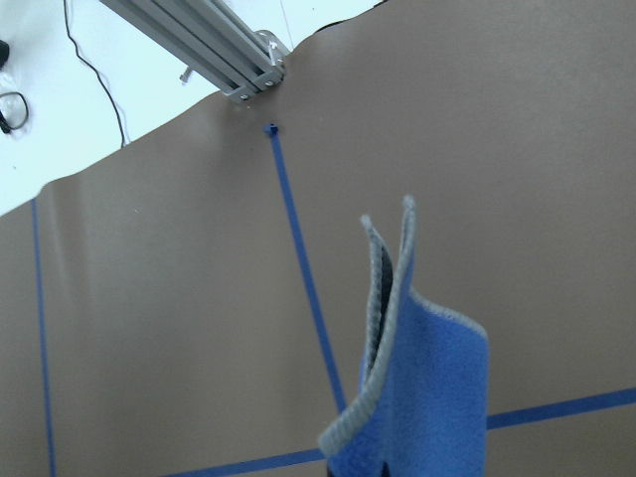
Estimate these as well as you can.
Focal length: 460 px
which of the surface at (374, 103) and the surface at (592, 359) does the camera see from farther away
Answer:
the surface at (374, 103)
What's the range from the camera to the surface at (53, 168) in centimeters? Round it.
Answer:
82 cm
What's the camera's distance to the surface at (90, 186) in centimeters? Round it.
Answer:
61 cm
Which sits in front relative to the camera, the surface at (451, 272) or the surface at (475, 405)?
Answer:
the surface at (475, 405)
What is the direct line distance between the surface at (90, 186) and the surface at (592, 359) in centimeters? Round it.
Answer:
60 cm
Distance between the surface at (451, 272) and the surface at (374, 103) please
Report lengths in centimeters. Round it.
Answer:
18 cm
What distance is there between the surface at (475, 405) and the surface at (452, 165) in centimeters? Round it.
Answer:
24 cm
From where this photo was taken, how far away is the surface at (452, 165) in centimeters? Round it.
Answer:
41 cm
